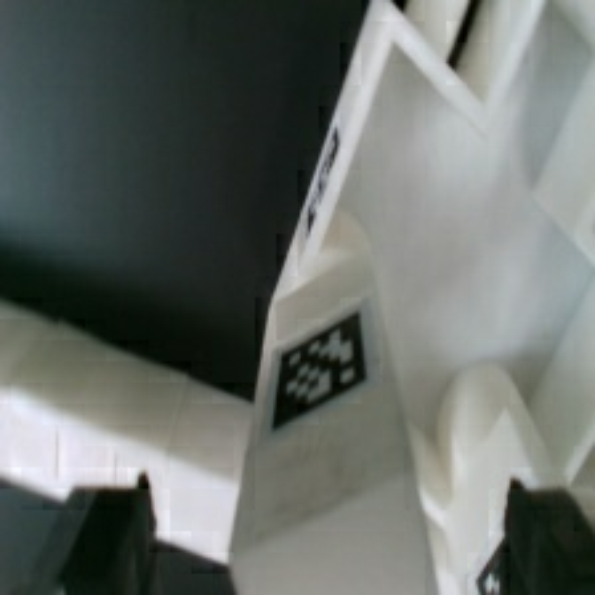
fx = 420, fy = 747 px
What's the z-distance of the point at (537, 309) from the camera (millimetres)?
159
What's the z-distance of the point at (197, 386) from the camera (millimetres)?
165
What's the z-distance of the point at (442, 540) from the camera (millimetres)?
154
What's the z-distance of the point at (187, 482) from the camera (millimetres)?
144
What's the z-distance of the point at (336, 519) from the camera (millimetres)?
68
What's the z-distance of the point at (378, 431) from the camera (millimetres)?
75
